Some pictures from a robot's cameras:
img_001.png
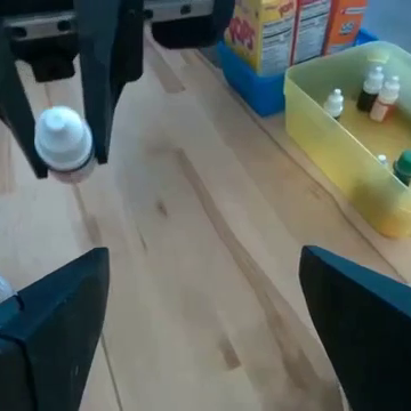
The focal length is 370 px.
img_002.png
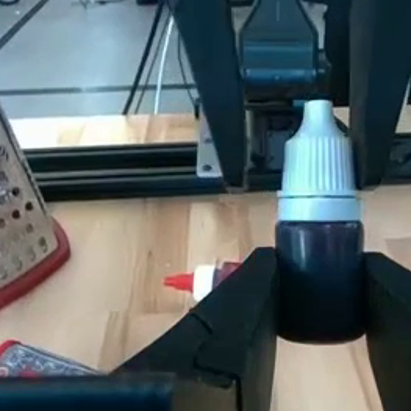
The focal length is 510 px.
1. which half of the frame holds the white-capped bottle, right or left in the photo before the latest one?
left
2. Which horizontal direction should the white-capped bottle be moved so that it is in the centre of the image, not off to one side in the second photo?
left
